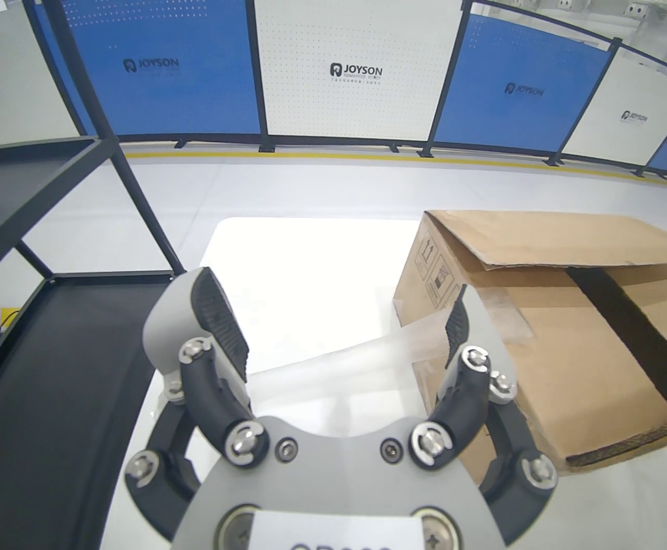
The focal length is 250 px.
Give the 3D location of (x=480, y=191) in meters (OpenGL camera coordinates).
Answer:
(1.133, 0.672, -1.972)

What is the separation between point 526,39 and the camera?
5.531 feet

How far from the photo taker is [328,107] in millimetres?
2015

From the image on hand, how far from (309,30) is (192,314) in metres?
2.362

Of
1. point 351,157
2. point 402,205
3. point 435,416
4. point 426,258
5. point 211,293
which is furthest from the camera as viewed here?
point 351,157

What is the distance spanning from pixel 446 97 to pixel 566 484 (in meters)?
2.555

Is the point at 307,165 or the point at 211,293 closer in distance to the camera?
the point at 211,293

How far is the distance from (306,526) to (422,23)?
2512mm

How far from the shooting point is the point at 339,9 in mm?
1584

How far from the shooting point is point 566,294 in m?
0.212

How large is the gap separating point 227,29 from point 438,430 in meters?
2.484

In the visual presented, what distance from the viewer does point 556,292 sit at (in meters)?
0.212

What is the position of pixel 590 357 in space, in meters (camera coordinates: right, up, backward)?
(0.185, -0.061, -0.170)

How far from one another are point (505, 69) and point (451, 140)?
0.648 m

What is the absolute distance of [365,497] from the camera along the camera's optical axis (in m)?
0.052

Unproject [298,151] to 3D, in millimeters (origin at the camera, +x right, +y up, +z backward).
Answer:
(-362, 1099, -2187)

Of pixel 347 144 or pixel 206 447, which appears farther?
pixel 347 144

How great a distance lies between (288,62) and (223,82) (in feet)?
1.724

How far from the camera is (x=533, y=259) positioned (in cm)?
19.5

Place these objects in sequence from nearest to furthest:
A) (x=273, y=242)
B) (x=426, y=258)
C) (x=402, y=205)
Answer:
(x=426, y=258) → (x=273, y=242) → (x=402, y=205)

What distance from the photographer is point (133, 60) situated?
5.410ft

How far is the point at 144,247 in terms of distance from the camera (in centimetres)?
127.9
